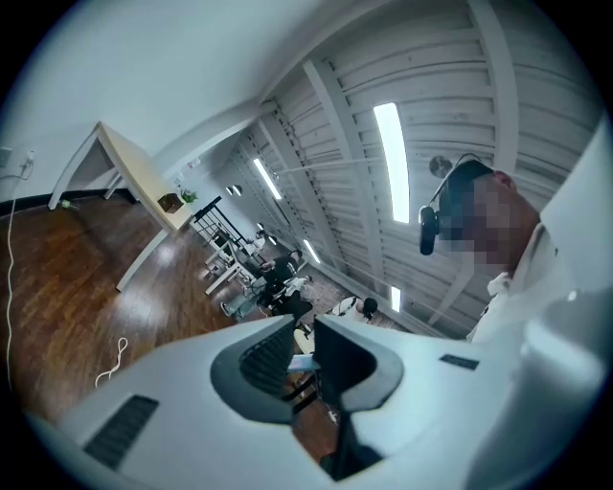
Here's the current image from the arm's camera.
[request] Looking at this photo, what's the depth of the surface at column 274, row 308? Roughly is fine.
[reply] 259cm
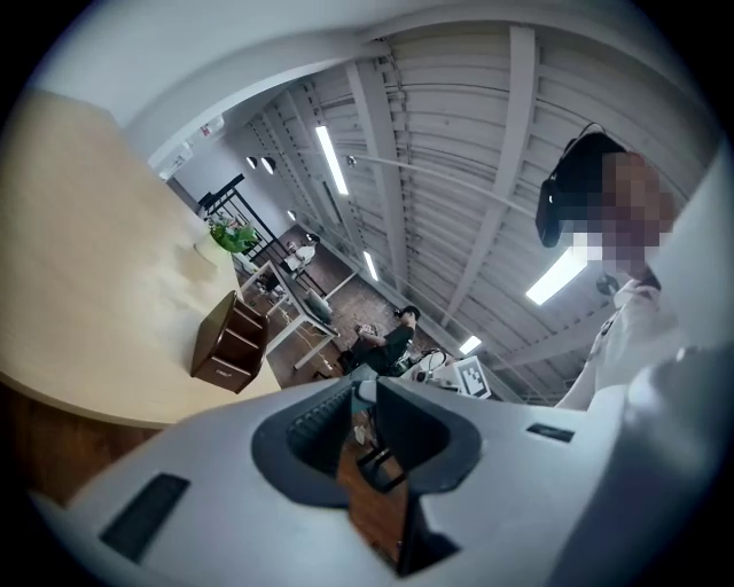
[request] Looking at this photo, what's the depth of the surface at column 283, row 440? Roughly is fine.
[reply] 6cm
